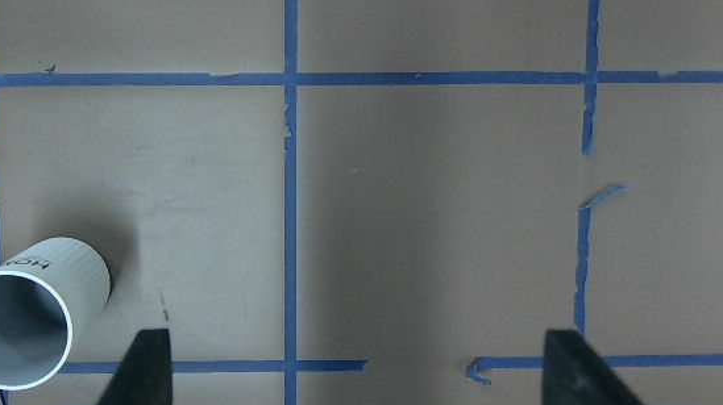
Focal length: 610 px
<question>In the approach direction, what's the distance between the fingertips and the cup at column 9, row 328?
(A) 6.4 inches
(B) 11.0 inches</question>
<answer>B</answer>
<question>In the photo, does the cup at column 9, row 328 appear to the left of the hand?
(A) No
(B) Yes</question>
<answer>B</answer>
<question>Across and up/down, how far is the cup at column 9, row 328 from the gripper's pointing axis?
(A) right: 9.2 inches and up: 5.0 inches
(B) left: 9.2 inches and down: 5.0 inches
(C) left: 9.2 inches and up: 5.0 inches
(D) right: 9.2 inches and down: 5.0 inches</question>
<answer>B</answer>
